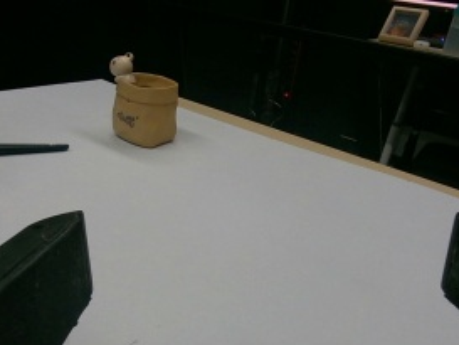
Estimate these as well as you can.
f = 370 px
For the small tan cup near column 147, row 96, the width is 78 mm.
